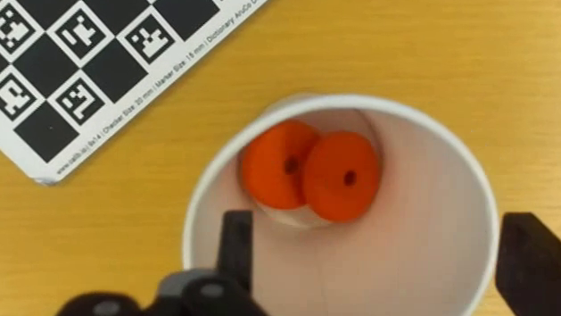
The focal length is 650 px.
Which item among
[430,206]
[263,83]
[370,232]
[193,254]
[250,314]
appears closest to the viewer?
[250,314]

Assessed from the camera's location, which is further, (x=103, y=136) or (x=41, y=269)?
(x=41, y=269)

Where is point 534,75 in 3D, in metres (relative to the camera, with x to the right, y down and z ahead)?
(0.110, -0.036, 0.288)

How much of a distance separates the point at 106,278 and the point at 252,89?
11.2 cm

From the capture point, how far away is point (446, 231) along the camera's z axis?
0.213 m

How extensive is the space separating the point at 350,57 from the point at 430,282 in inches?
4.35

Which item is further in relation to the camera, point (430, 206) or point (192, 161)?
point (192, 161)

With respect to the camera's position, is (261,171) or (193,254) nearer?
(193,254)

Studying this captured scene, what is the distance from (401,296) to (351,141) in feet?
0.227

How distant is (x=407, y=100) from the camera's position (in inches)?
11.36

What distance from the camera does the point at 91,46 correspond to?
0.268m

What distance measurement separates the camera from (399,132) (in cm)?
23.8

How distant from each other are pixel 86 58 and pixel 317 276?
13.0 centimetres

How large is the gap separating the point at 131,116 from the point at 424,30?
0.130 metres

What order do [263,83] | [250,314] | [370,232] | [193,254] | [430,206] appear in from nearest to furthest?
[250,314], [193,254], [430,206], [370,232], [263,83]

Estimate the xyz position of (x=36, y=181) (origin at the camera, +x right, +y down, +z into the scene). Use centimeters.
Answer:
(-10.7, 1.0, 28.3)

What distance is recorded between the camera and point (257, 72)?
28.2cm

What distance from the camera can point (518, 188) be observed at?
0.301m

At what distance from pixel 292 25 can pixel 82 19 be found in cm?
8.7

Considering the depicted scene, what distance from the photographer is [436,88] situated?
0.287 m

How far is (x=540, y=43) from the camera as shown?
11.19 inches

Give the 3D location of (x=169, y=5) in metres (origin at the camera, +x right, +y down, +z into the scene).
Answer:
(-0.045, -0.062, 0.266)

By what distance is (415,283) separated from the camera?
0.717 feet
